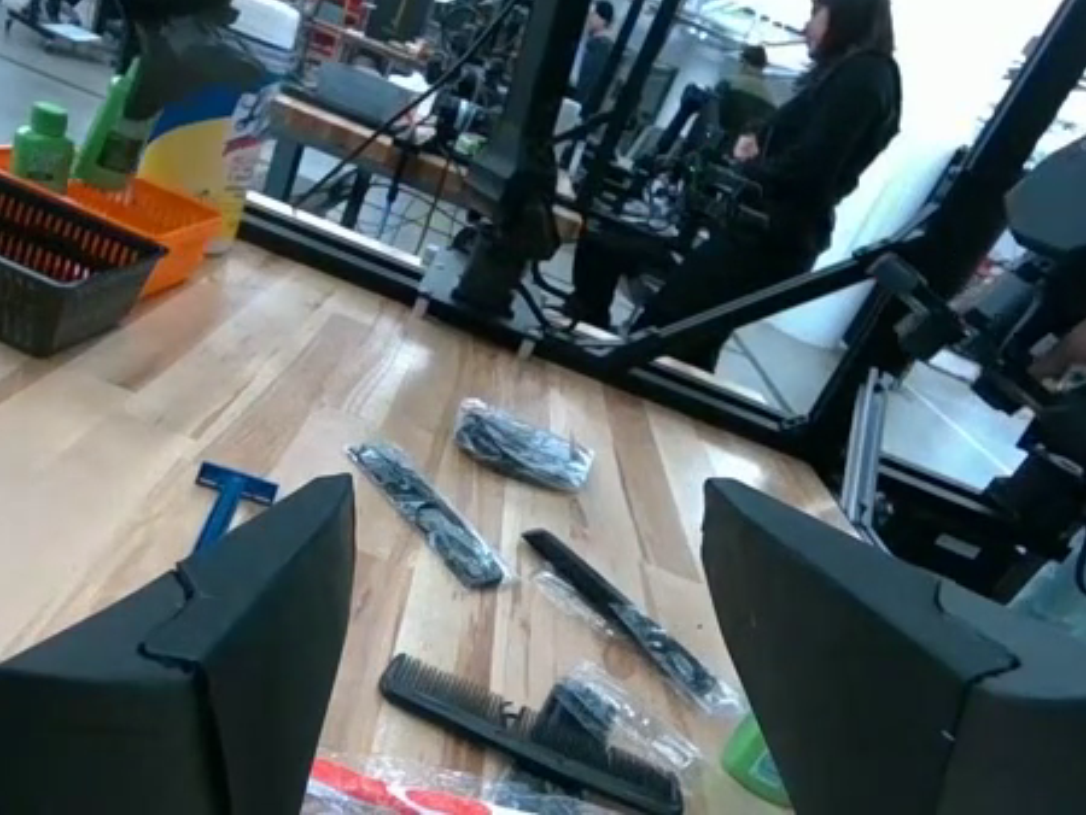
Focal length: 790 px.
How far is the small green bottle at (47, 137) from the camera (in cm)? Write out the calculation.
Real size ≈ 5.1 cm
Edge pixels: (36, 181), (55, 106)
Size in pixels = √((55 − 36)² + (181 − 106)²) = 77 px
Distance from the camera = focal length × real size / size in pixels = 790 × 5.1 / 77 = 52.3 cm
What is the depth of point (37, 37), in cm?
411.0
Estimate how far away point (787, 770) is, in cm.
8.4
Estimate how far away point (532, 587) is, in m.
0.417
